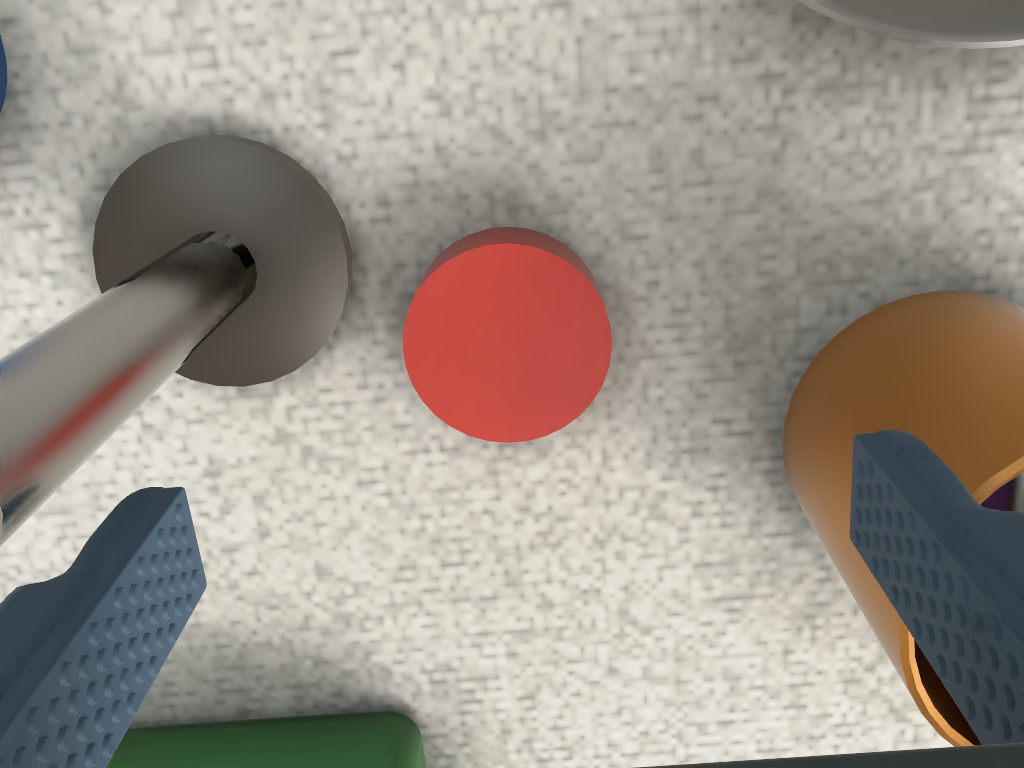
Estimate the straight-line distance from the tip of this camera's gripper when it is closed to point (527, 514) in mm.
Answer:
137

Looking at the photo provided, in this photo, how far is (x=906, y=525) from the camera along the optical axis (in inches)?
5.27

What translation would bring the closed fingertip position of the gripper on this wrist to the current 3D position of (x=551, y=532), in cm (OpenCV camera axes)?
(1.1, 2.5, 13.7)

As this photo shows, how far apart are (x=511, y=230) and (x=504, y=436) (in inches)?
2.23

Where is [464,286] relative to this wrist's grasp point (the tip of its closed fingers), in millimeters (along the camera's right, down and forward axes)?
(-14, -47, 87)

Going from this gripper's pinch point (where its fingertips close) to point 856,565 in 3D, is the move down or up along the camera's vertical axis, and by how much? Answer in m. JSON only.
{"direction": "down", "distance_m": 0.021}

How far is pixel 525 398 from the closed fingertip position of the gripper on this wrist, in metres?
0.100

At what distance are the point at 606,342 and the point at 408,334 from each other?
5.3 centimetres

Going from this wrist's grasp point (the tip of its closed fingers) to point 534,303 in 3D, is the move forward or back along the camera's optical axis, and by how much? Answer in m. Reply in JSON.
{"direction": "forward", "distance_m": 0.089}

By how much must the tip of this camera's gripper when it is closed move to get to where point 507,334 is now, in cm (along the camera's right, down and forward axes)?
(-0.2, -3.5, 9.2)

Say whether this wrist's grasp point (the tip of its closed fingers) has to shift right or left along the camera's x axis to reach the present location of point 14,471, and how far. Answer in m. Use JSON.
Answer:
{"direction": "left", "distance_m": 0.072}

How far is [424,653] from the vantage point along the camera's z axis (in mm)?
316

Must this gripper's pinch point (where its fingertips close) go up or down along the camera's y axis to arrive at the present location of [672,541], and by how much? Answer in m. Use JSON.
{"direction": "down", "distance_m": 0.028}

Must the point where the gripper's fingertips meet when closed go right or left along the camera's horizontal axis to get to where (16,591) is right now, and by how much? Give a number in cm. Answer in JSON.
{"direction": "left", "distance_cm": 7.0}

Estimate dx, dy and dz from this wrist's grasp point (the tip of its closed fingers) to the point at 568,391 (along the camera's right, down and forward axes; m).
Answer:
(0.014, -0.020, 0.097)

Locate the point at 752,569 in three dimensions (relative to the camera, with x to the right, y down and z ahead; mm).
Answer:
(76, 59, 304)

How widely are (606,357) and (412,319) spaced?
5.3cm

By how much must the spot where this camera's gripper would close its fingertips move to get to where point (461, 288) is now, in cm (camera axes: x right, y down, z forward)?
(-1.4, -4.7, 8.7)

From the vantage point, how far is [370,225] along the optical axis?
26.6 centimetres

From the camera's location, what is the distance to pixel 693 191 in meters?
0.262
